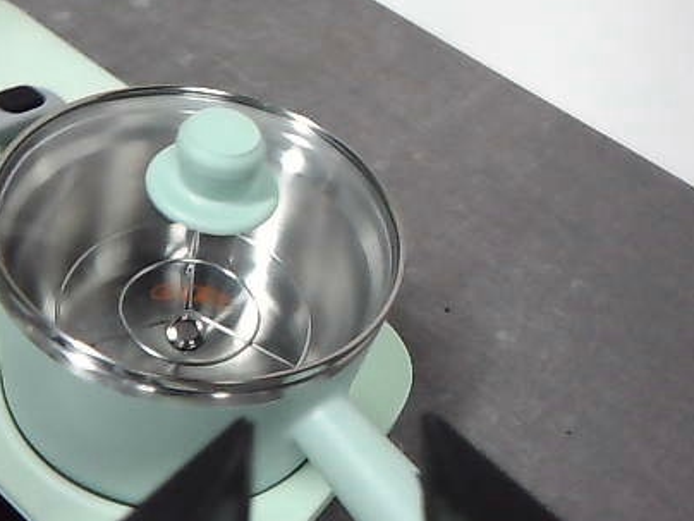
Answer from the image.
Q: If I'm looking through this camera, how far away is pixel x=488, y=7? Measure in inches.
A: 27.8 inches
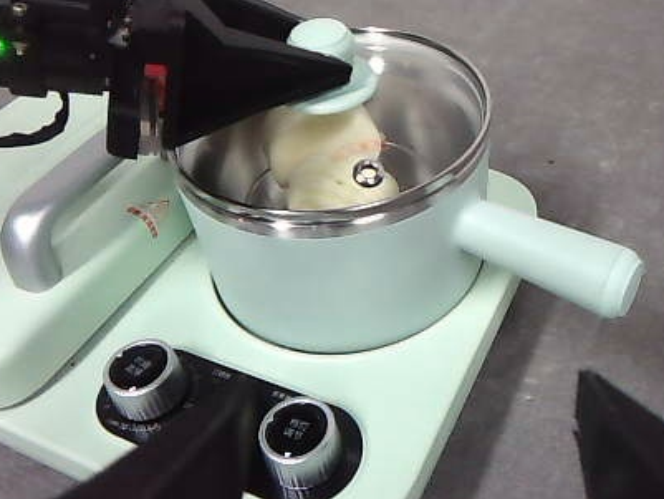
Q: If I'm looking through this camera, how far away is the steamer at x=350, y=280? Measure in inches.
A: 13.2 inches
